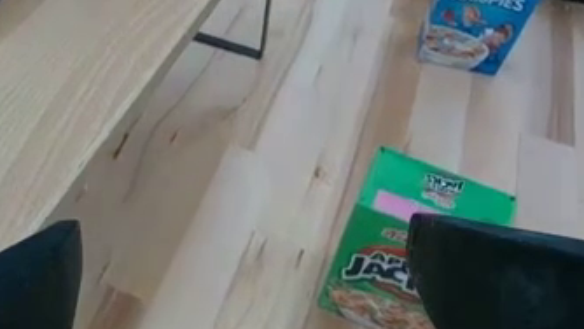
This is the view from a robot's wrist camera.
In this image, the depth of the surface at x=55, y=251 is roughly 9 cm.
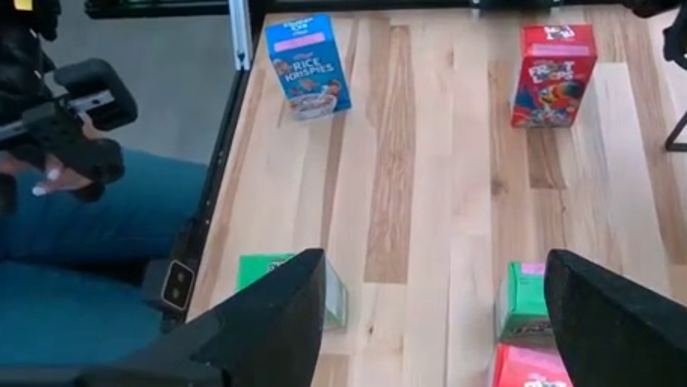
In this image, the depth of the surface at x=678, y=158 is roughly 52 cm.
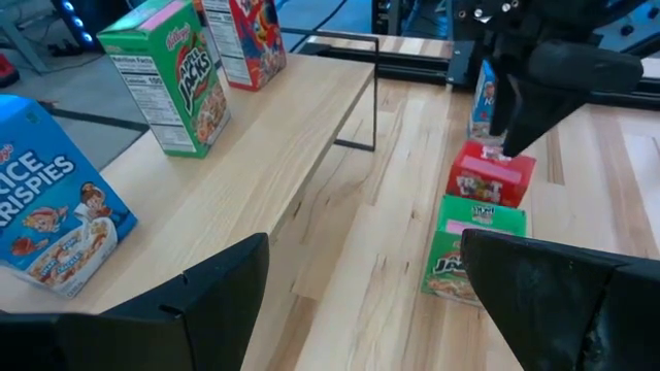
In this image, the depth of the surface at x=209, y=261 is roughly 8 cm.
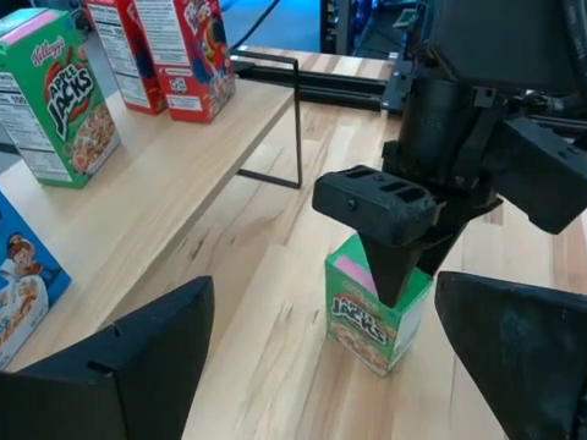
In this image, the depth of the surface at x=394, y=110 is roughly 67 cm.
